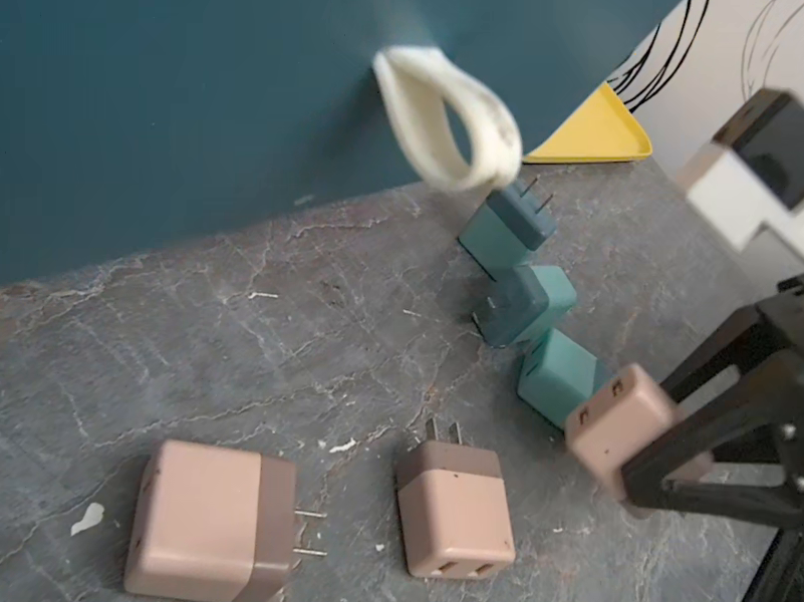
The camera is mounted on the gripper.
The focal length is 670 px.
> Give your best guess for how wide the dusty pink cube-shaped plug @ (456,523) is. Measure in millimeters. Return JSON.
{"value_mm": 44}
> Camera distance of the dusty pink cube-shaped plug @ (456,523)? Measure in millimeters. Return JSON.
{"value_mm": 260}
